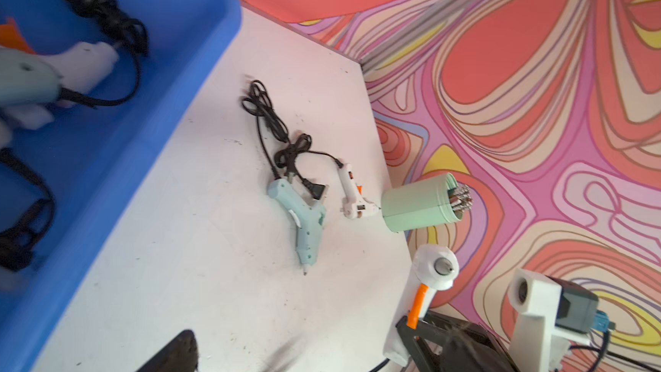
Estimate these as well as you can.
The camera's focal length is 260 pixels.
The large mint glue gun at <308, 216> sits 0.317 meters from the gripper's fingertips.
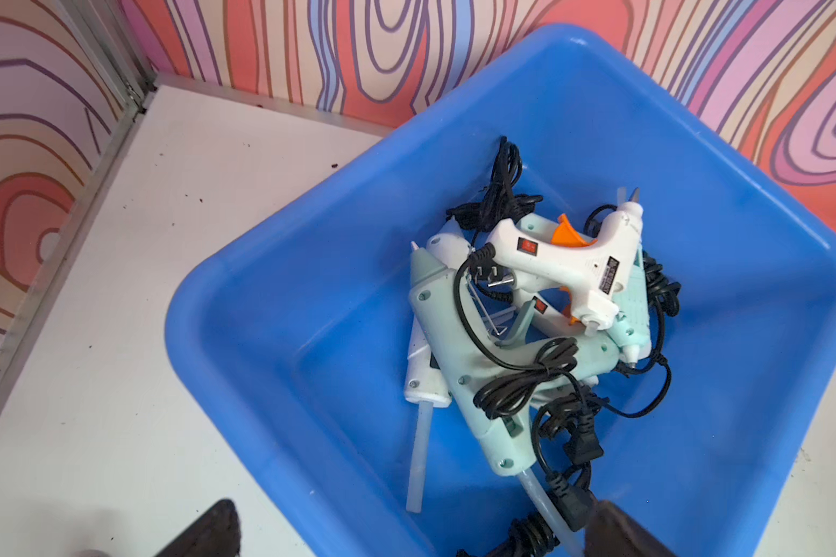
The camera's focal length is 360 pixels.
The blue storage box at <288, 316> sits 0.202 meters from the gripper's fingertips.
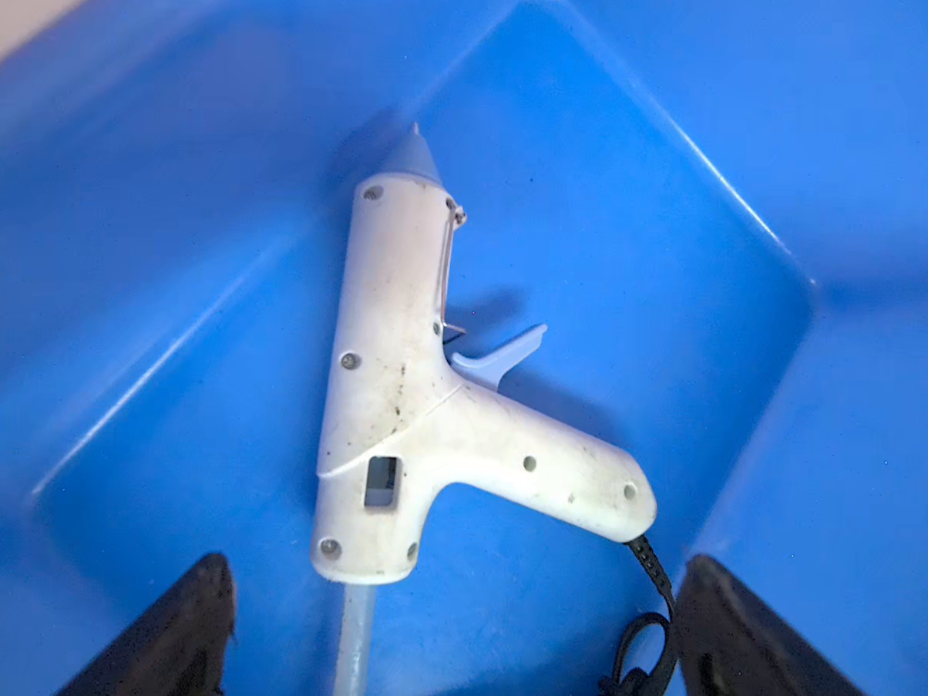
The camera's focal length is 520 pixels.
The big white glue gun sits 0.095 meters from the gripper's fingertips.
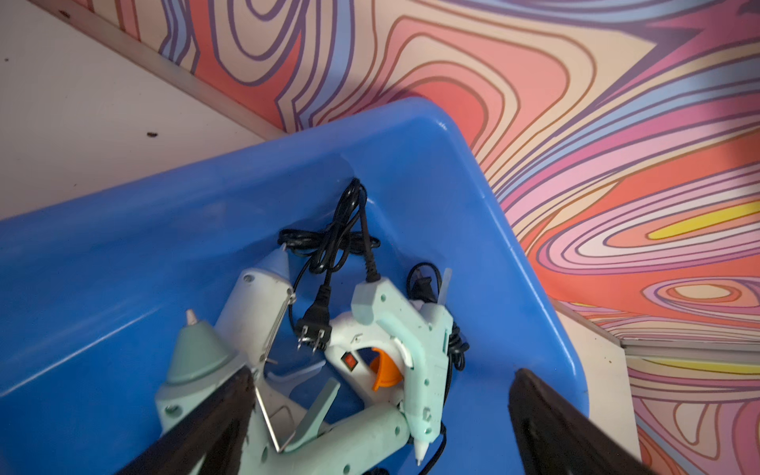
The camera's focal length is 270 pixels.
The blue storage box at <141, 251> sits 0.125 meters from the gripper's fingertips.
